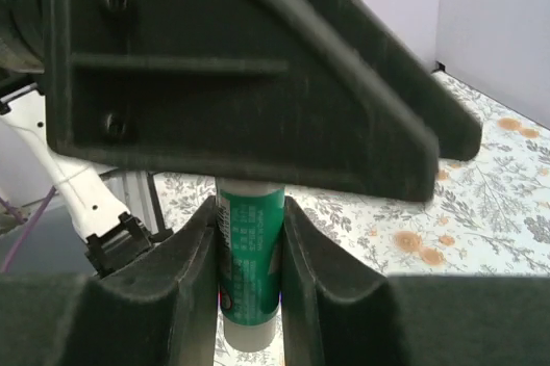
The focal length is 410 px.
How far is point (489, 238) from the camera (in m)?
0.583
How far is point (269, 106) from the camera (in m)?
0.086
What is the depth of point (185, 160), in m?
0.095
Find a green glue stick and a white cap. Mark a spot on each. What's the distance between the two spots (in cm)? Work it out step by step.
Green glue stick: pixel (249, 205), depth: about 11.1 cm
White cap: pixel (245, 339), depth: about 12.5 cm
Difference in the image plane: about 4.3 cm
Depth difference = 12.5 - 11.1 = 1.4 cm
Distance = sqrt(difference in the image plane^2 + depth difference^2) = sqrt(4.3^2 + 1.4^2) = 4.5 cm
